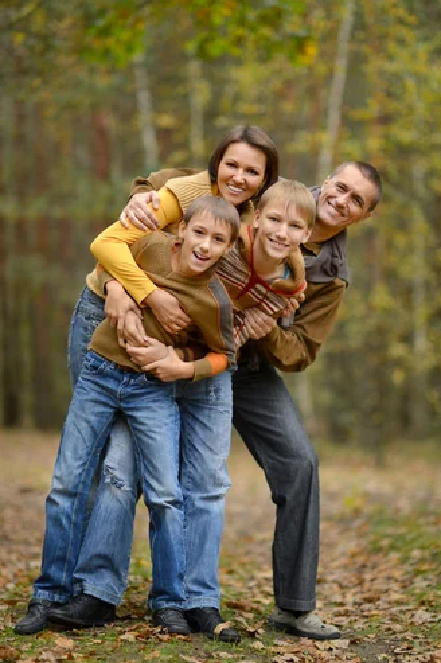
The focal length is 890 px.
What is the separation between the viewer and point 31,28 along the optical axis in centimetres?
1271

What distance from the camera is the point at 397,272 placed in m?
18.1

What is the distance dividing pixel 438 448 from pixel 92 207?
29.3ft

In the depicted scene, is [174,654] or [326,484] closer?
[174,654]

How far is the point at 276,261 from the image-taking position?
4172mm

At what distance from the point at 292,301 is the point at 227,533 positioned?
208 inches

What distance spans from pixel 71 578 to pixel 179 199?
1.94 meters

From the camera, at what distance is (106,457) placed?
4.37m

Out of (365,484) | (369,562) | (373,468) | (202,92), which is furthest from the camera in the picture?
(202,92)

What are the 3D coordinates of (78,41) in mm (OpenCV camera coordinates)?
(-1838, -3765, 11505)

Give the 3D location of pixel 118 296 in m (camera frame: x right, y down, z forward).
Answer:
(-0.48, -0.16, 4.16)

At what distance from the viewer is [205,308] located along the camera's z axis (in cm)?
410

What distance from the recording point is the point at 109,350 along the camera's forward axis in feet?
14.1

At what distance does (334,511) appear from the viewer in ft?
33.0

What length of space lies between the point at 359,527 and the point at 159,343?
17.1ft

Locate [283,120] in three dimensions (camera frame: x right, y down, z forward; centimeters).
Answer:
(132, -447, 1873)

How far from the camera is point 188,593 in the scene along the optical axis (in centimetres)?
436

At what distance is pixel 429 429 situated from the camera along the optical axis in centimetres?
2019

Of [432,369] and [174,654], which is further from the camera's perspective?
[432,369]

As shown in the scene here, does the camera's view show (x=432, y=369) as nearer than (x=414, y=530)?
No

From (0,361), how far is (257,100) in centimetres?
1027

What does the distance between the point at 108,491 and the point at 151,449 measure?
1.04ft

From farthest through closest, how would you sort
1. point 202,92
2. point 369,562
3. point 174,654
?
point 202,92 > point 369,562 > point 174,654
